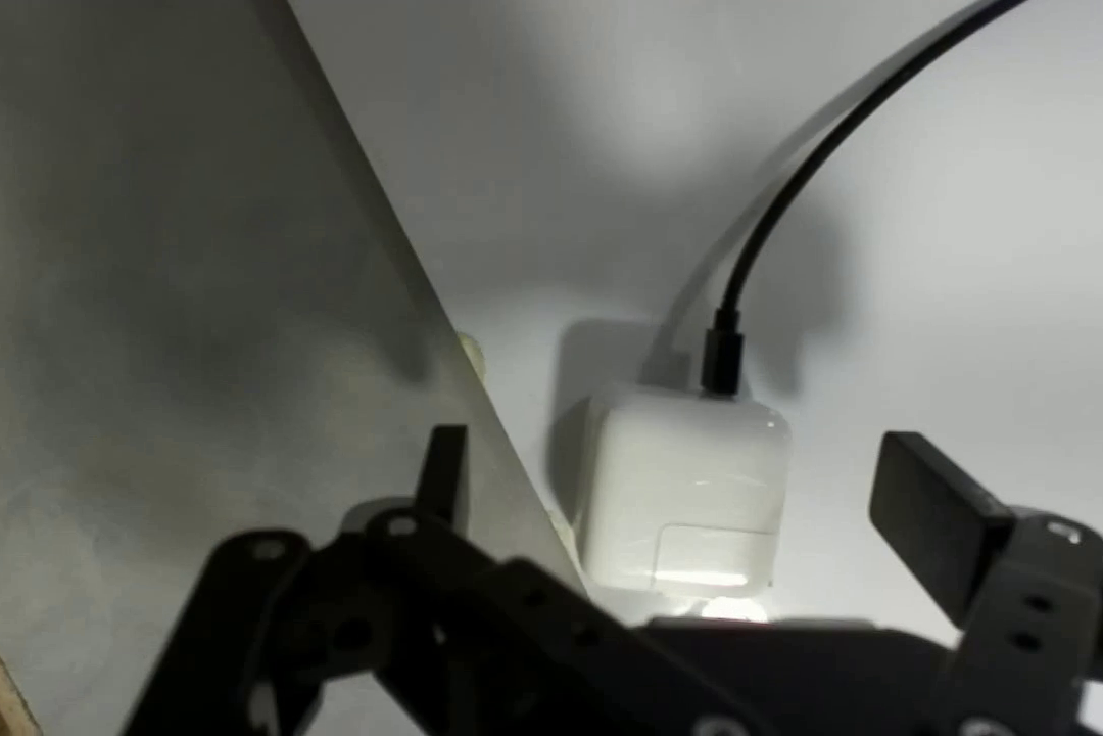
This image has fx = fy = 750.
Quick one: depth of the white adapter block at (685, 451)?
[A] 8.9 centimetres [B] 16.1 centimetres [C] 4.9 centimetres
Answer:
B
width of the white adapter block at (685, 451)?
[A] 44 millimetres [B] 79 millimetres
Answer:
A
